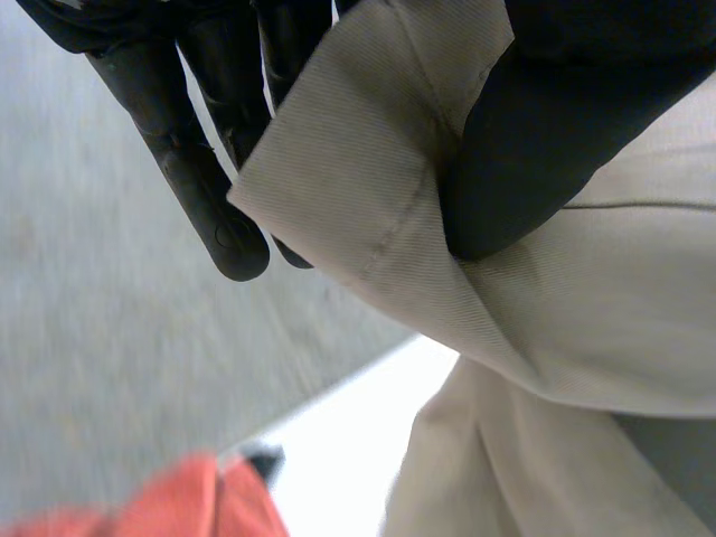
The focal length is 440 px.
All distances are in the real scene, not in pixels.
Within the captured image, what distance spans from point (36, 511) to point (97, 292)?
293mm

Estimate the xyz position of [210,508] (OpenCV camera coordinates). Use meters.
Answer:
(-0.130, 0.207, 0.382)

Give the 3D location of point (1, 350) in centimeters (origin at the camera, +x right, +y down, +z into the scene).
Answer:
(-46.4, 10.2, 56.5)

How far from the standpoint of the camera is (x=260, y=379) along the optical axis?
69.6 cm

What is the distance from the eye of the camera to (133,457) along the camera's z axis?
2.029ft

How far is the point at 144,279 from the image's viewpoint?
63.8 centimetres

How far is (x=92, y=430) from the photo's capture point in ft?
1.97

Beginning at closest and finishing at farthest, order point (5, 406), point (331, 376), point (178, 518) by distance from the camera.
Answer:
point (178, 518)
point (5, 406)
point (331, 376)

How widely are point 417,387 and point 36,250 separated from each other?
54.6 cm

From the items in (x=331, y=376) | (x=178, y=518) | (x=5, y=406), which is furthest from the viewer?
(x=331, y=376)

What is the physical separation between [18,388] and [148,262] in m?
0.23

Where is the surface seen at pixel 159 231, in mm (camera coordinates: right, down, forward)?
(-297, -61, 650)

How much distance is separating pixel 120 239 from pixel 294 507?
1.442 ft

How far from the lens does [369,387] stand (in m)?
0.67

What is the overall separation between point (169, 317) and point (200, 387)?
0.381 ft

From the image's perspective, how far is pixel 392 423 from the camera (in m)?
0.53

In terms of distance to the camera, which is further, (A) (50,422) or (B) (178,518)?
(A) (50,422)

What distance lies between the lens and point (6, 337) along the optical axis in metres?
0.57

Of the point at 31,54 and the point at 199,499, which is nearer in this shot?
the point at 199,499

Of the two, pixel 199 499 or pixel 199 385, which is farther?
pixel 199 385

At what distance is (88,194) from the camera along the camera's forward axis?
24.27 inches

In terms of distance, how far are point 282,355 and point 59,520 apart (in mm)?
365

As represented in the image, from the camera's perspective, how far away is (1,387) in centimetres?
56.4
